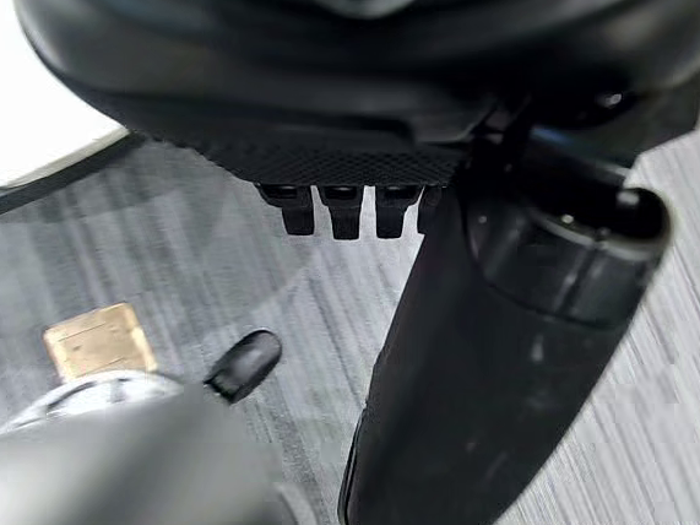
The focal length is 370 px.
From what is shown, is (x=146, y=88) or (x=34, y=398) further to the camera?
(x=34, y=398)

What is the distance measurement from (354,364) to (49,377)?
17.95 inches

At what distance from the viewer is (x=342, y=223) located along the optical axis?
16.8 cm

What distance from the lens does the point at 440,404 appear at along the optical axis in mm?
61

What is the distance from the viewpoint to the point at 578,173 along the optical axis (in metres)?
0.049

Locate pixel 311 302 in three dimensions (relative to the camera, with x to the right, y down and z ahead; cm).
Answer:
(-6.4, 6.9, 64.0)

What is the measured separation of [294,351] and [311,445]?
0.507ft

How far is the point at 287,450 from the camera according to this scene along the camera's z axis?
0.594 m

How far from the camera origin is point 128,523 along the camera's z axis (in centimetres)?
11.4

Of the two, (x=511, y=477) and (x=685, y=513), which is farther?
(x=685, y=513)

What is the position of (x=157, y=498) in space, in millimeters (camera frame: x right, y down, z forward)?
(-64, 79, 126)

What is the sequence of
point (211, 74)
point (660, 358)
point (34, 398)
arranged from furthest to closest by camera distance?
point (660, 358)
point (34, 398)
point (211, 74)

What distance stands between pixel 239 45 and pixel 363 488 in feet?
0.273

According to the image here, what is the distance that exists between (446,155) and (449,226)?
1.5 cm

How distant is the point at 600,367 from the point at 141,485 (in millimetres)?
141

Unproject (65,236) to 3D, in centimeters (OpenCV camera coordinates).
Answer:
(-43.6, -3.9, 61.3)

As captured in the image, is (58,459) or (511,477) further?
(58,459)

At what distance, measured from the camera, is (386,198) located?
0.132 metres

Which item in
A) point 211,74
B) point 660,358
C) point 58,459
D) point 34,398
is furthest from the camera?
point 660,358

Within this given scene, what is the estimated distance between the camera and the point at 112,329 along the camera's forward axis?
59.7cm

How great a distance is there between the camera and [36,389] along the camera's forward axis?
577 millimetres

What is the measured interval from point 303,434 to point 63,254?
46.5 centimetres

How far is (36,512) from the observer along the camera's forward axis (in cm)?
10.1
